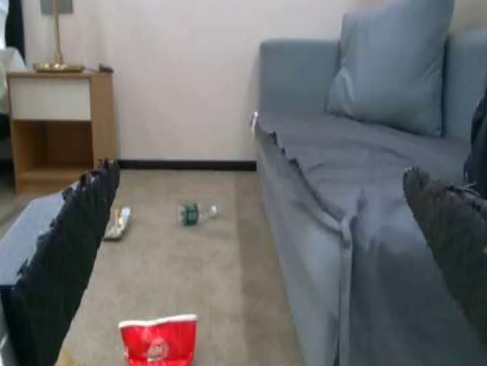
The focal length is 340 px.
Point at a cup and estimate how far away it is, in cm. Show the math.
Location: (159, 346)
Endpoints: (125, 355), (196, 347)
Size in pixels = sqrt((196 - 125)^2 + (355 - 347)^2) = 71 px
Actual size ≈ 15.2 cm
Distance = focal length * actual size / size in pixels = 340 * 15.2 / 71 = 72.8 cm
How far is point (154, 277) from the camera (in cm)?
107.7
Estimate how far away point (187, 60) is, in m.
1.964
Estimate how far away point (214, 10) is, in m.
1.920
